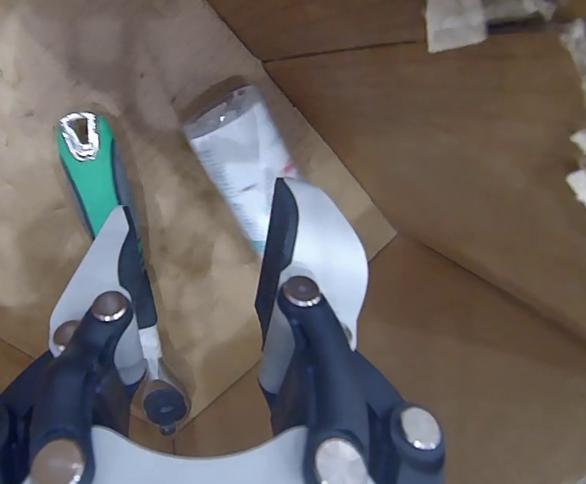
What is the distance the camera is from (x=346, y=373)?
0.262ft

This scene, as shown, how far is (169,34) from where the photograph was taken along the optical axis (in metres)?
0.169

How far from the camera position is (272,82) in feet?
0.645

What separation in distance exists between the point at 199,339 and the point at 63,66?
0.590 ft

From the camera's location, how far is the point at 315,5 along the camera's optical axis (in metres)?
0.105

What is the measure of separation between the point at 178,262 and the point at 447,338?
148 millimetres

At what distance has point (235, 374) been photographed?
270mm

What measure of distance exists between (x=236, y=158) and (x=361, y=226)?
0.107 metres

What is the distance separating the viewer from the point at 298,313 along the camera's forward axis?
0.088 m

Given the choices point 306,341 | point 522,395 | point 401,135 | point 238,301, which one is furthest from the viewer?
point 238,301

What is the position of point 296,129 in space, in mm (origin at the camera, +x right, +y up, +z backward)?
(0, 58, -212)

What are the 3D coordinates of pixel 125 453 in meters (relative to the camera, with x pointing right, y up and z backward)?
(-0.029, -0.036, -0.064)

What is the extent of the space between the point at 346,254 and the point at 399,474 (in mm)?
47

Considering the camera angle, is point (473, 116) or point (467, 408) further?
point (467, 408)

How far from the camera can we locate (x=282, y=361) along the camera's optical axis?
0.095 metres

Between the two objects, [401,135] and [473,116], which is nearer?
[473,116]

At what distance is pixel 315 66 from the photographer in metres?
0.142
